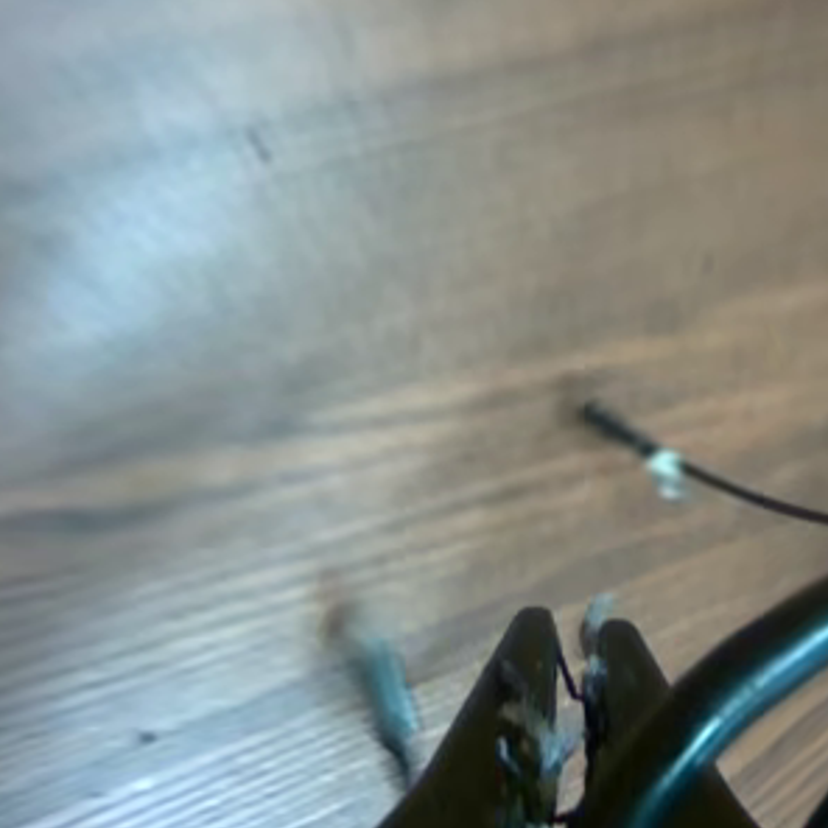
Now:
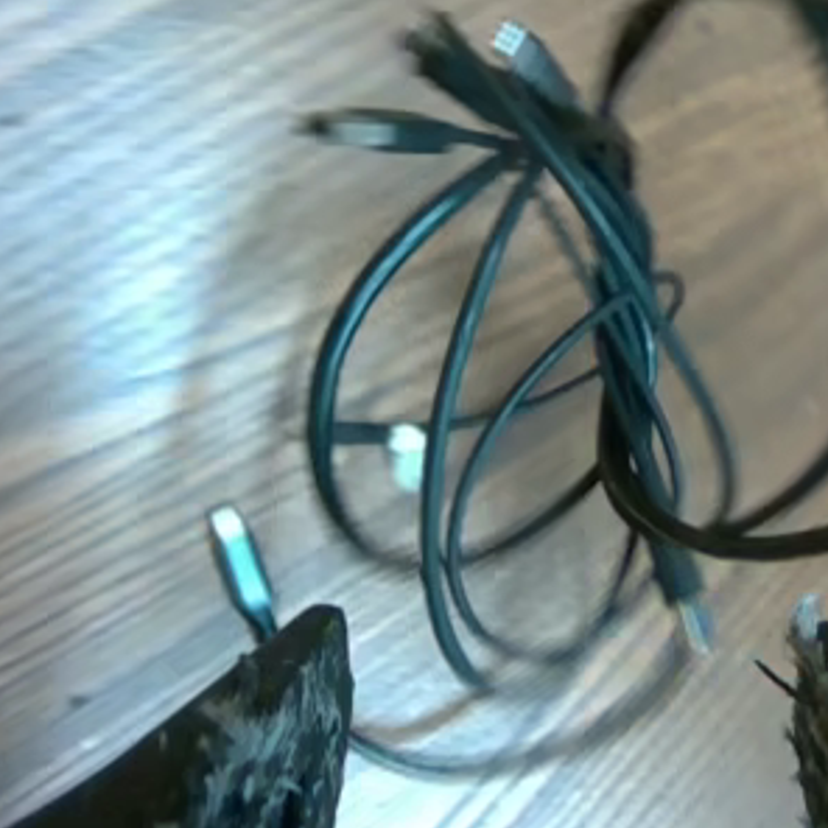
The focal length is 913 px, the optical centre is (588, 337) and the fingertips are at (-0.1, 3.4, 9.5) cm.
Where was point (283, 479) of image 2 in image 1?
[400, 557]
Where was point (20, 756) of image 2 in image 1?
[75, 782]
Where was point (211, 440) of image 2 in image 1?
[347, 502]
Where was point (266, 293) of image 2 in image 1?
[435, 373]
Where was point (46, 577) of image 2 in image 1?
[157, 602]
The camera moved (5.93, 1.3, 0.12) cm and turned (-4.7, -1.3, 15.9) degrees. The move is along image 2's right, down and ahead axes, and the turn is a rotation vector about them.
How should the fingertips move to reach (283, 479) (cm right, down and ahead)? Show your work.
In image 1: (400, 557)
Lens distortion: small
Corrected for the turn = (400, 557) rotated by (4.7, 1.3, -15.9) degrees = (480, 518)
Shift in x = 480 - 283 = 197 px
Pixels from centre = 480 - 588 = -108 px
Depth = (focal length · move right - pixels from centre · move ahead) / shift = (913 · 5.93 - (-108) · 0.12) / 197 = (5414.09 - (-12.96)) / 197 = 5427.05 / 197 = 27.5 cm
Right of the camera = (x - centre x) · depth / focal length = (283 - 588) · 27.5 / 913 = -9.2 cm
Down from the camera = (y - centre y) · depth / focal length = (479 - 337) · 27.5 / 913 = 4.3 cm
Offset = (right, down, depth) - fingertips = (-9.2, 4.3, 27.5) - (-0.1, 3.4, 9.5) = (-9.1, 0.9, 18.0) cm
Would the fingertips close on that exact spot? no
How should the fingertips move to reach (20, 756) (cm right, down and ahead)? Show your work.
In image 1: (75, 782)
Lens distortion: small
Corrected for the turn = (75, 782) rotated by (4.7, 1.3, -15.9) degrees = (245, 802)
Shift in x = 245 - 20 = 225 px
Pixels from centre = 245 - 588 = -343 px
Depth = (focal length · move right - pixels from centre · move ahead) / shift = (913 · 5.93 - (-343) · 0.12) / 225 = (5414.09 - (-41.16)) / 225 = 5455.25 / 225 = 24.2 cm
Right of the camera ≈ -15.3 cm
Down from the camera ≈ 11.3 cm
Offset = (right, down, depth) - fingertips = (-15.3, 11.3, 24.2) - (-0.1, 3.4, 9.5) = (-15.2, 7.9, 14.7) cm
Would the fingertips close on that exact spot? no
